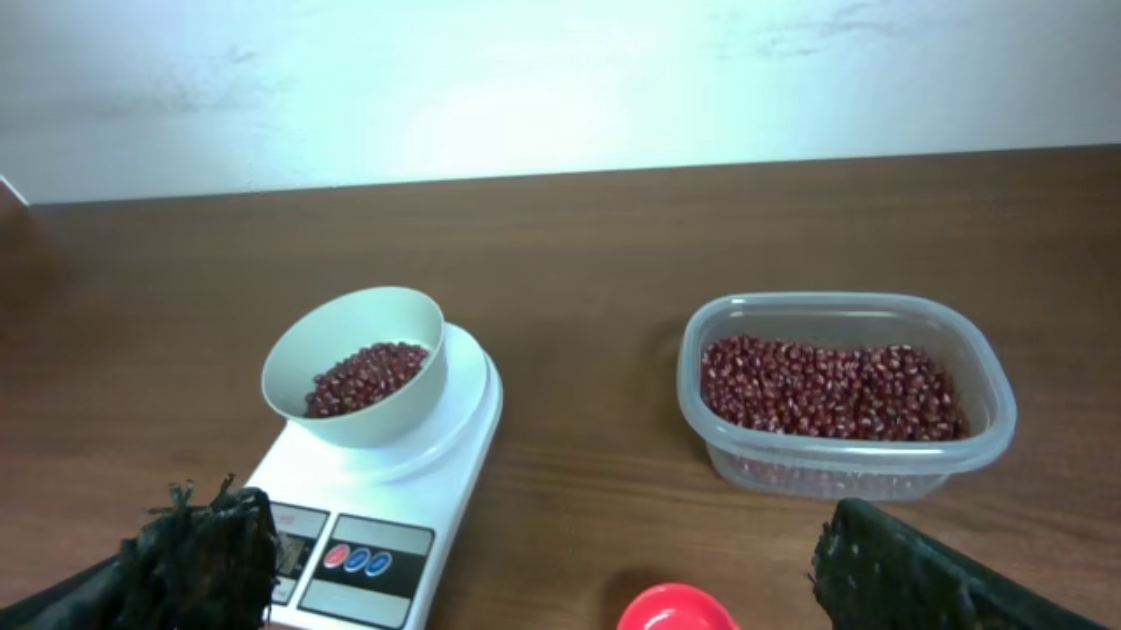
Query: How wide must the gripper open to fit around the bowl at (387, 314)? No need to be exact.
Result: 12 cm
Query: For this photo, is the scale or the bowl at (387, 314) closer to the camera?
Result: the scale
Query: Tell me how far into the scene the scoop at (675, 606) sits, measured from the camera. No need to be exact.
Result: 27 cm
